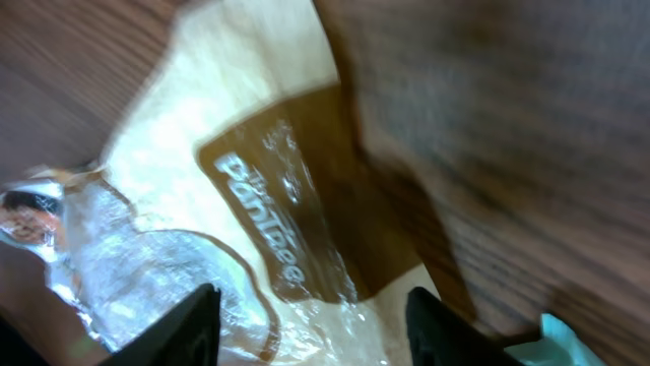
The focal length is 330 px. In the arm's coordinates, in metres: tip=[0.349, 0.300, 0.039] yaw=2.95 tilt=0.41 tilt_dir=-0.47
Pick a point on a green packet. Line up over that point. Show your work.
Green packet: at (559, 350)
Where the gripper would land: (354, 252)
Error right in the image: about 0.071 m
Error up in the image: about -0.027 m
Image right, in the arm's axes = (cos(yaw), sin(yaw)) = (cos(2.95), sin(2.95)) = (-0.982, 0.190)
Image up, in the arm's axes = (-sin(yaw), cos(yaw)) = (-0.190, -0.982)
Move = error right * image right + error up * image up = 0.071 * (-0.982, 0.190) + (-0.027) * (-0.190, -0.982) = (-0.065, 0.040) m
New position = tip + move = (0.349, 0.300) + (-0.065, 0.040) = (0.284, 0.340) m
Distance to move = sqrt((-0.065)^2 + 0.040^2) = 0.076 m
Already lined up (within 0.02 m)? 0.076 >= 0.02, so no
